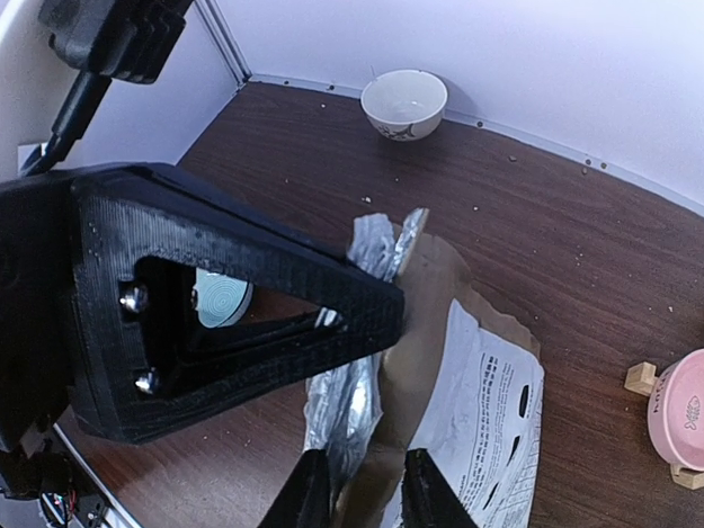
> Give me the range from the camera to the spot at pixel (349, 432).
~93 mm
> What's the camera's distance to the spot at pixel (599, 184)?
~435 mm
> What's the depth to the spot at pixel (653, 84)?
~320 mm
